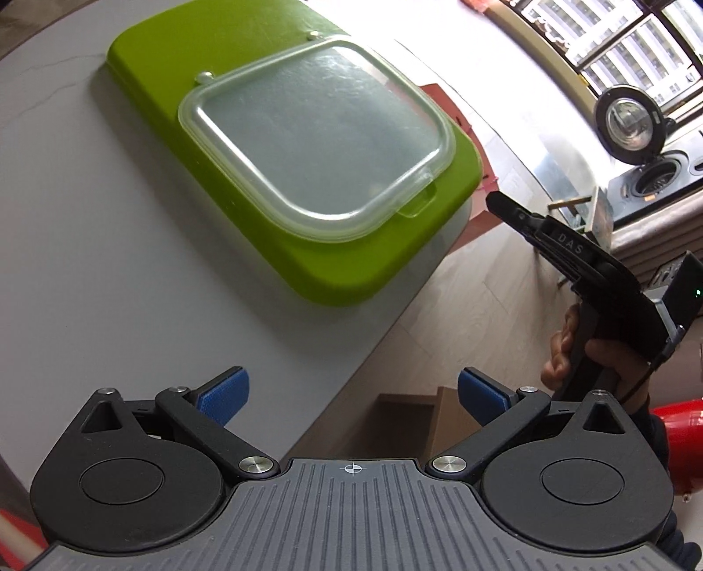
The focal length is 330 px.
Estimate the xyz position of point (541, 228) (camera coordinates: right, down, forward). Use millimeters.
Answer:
(130, -42, 196)

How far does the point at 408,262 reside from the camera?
238 mm

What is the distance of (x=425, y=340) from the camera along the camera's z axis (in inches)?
28.67

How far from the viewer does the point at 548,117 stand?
4.972 feet

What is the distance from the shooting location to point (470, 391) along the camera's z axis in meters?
0.118

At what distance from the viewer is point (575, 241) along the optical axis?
0.601ft

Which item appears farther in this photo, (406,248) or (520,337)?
(520,337)

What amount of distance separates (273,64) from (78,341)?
0.257 metres

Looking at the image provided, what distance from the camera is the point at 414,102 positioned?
0.283 metres

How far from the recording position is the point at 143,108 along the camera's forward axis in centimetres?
19.7

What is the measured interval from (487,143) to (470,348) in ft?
2.684

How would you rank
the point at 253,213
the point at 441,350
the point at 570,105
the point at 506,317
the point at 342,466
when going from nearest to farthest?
1. the point at 342,466
2. the point at 253,213
3. the point at 441,350
4. the point at 506,317
5. the point at 570,105

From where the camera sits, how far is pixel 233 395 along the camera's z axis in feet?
0.382

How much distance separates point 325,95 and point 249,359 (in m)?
0.214

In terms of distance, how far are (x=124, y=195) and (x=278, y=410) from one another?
0.182 meters

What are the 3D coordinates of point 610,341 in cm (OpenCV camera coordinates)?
(19.0, 3.8, 18.4)

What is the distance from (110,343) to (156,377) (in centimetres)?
3.8

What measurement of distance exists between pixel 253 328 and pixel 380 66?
27.9 centimetres

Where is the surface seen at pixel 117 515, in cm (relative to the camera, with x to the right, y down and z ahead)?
(-4.2, 4.1, 3.7)

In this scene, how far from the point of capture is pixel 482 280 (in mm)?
846

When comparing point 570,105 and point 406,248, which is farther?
point 570,105

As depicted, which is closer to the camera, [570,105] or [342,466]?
[342,466]

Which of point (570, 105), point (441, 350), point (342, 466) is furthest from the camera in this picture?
point (570, 105)
